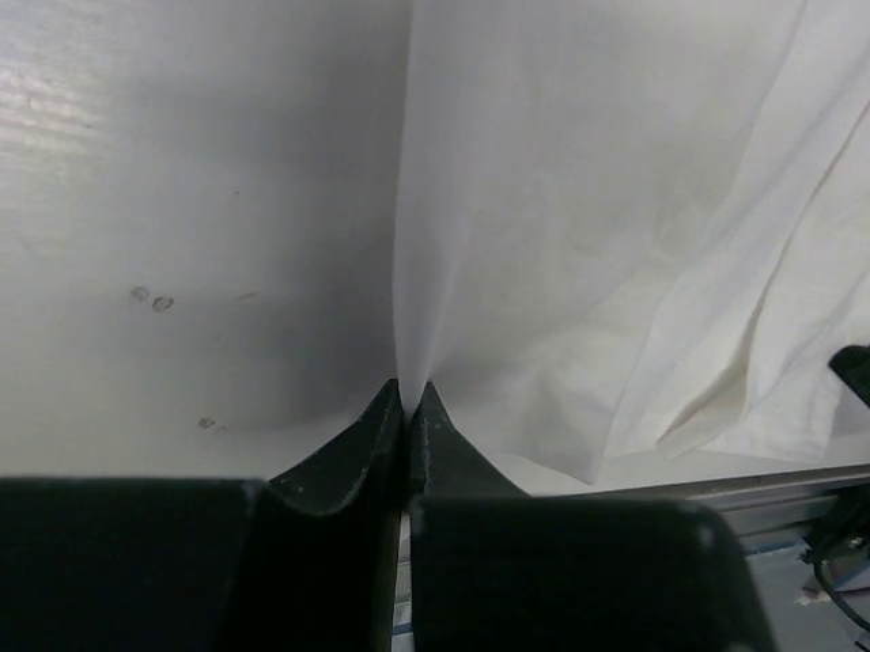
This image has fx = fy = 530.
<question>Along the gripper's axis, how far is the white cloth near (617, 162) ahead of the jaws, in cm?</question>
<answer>4.6 cm</answer>
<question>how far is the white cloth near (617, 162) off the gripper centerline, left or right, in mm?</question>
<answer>55 mm right</answer>
